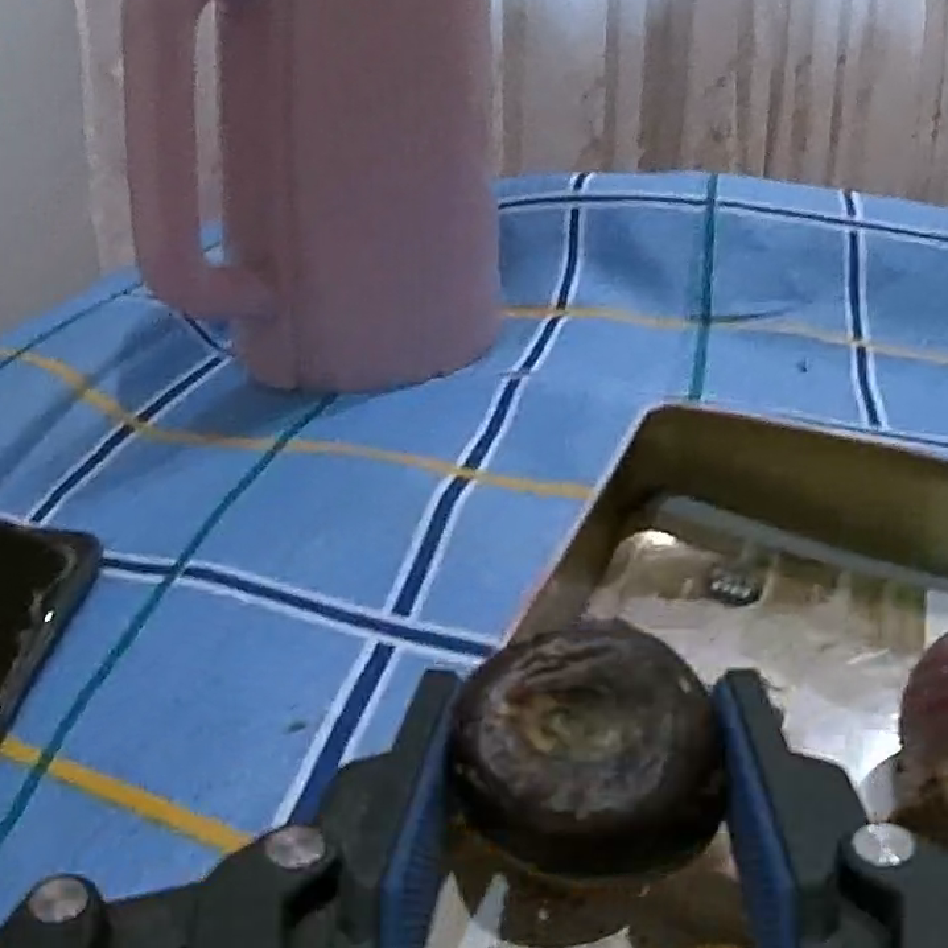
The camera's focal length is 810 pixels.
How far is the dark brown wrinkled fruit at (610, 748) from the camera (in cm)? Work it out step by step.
Physical span ~ 3.5 cm
Edges: (452, 761), (720, 740)
Span in pixels = sqrt((720 - 452)**2 + (761 - 740)**2) = 269 px
Depth = focal length * physical span / span in pixels = 810 * 3.5 / 269 = 10.5 cm
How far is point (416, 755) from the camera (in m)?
0.095
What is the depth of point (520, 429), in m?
0.314
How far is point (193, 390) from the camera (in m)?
0.339
